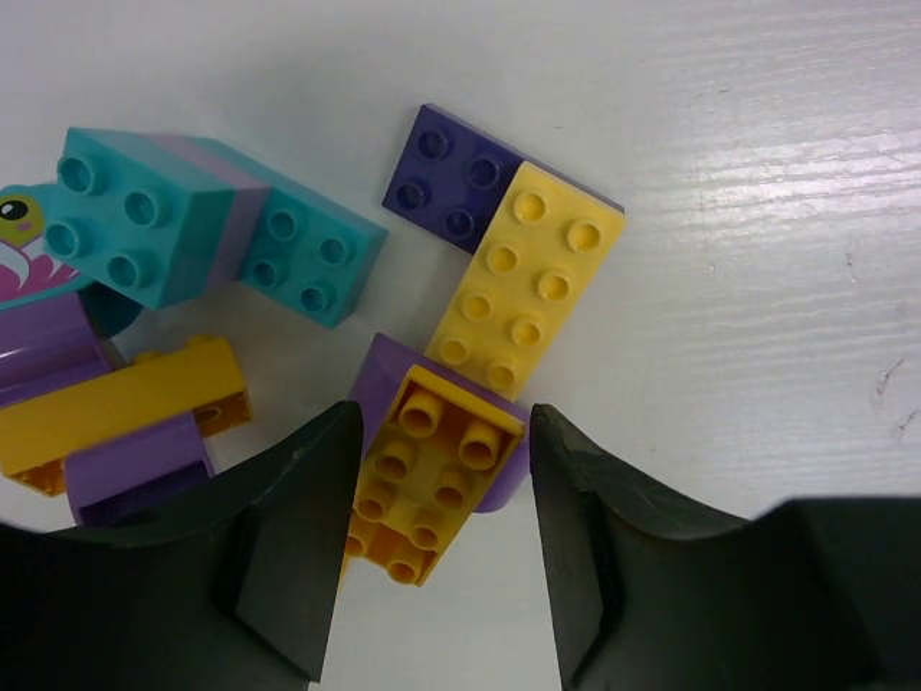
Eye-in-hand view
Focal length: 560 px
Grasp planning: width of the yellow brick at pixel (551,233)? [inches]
Roughly 1.1 in
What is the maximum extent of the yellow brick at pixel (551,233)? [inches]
Roughly 2.3 in
